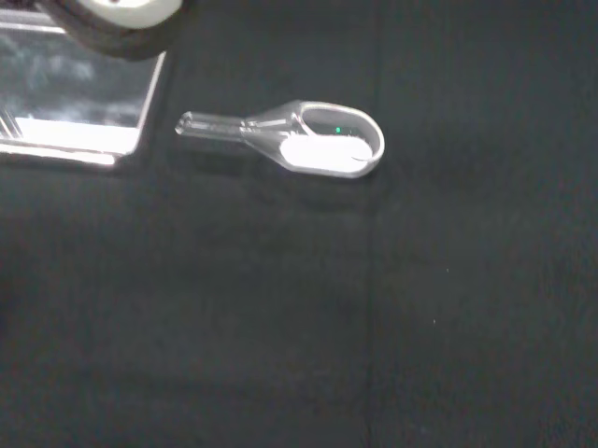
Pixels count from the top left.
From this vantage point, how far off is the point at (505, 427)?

Approximately 238 mm

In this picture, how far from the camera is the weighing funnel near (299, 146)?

Approximately 296 mm

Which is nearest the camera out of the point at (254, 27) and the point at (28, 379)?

The point at (28, 379)

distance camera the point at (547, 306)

Approximately 267 mm

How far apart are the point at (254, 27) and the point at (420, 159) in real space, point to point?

Approximately 136 mm

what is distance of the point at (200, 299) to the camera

Approximately 261 mm

